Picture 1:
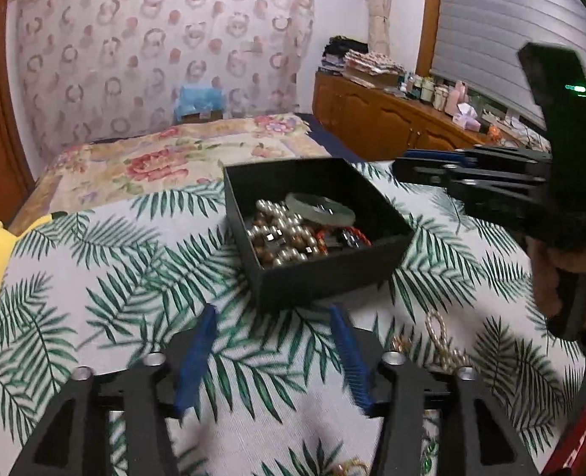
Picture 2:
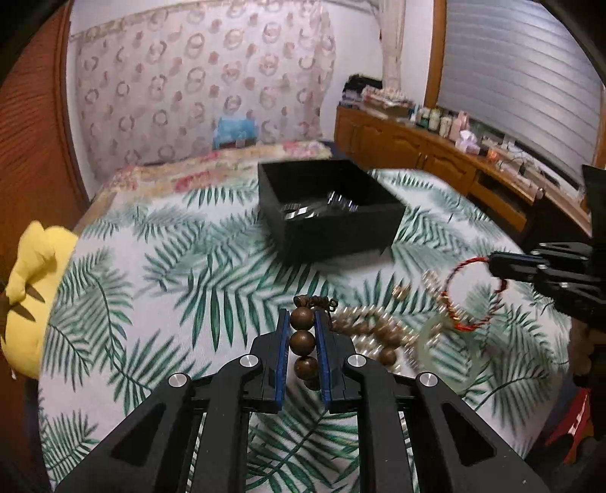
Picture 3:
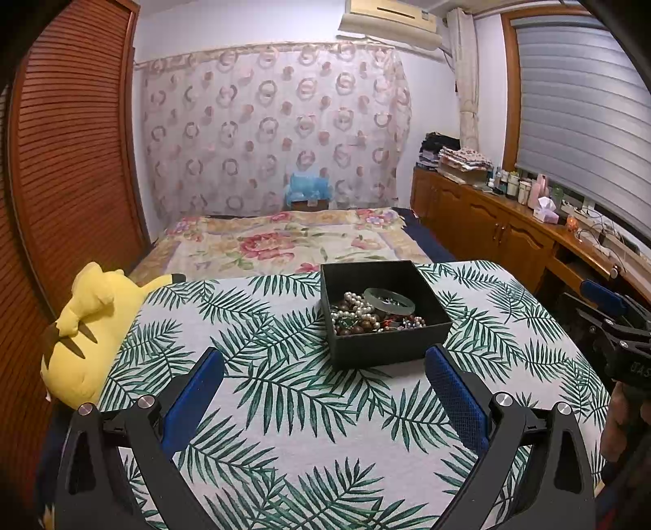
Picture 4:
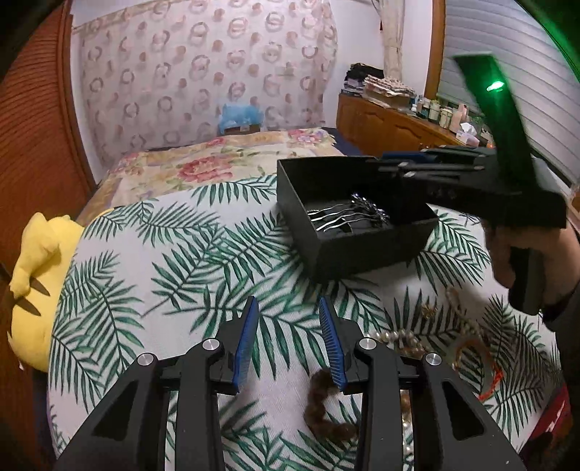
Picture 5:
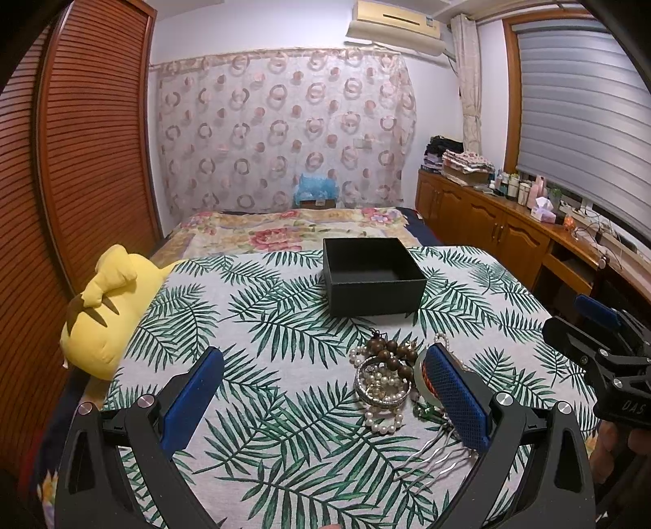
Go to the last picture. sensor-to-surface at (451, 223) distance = 177.6 centimetres
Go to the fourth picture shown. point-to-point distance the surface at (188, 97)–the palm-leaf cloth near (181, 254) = 190.4 centimetres
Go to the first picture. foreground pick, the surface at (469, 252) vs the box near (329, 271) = the box near (329, 271)
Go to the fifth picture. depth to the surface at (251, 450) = 17.8 centimetres
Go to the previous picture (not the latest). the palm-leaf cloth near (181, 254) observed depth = 20.7 centimetres
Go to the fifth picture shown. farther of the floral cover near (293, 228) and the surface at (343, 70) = the surface at (343, 70)
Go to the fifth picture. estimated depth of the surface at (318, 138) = 191.4 centimetres
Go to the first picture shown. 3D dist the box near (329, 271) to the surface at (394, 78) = 184.1 centimetres
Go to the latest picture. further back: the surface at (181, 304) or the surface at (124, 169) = the surface at (124, 169)
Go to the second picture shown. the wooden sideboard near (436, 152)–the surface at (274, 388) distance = 154.1 centimetres
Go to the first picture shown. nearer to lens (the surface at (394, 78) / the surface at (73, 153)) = the surface at (73, 153)
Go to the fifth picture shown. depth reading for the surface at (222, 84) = 148.5 centimetres
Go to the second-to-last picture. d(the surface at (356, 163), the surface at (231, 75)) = 188.4 centimetres
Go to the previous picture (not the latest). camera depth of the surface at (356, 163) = 25.3 centimetres
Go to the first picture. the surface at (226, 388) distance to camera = 14.4 centimetres
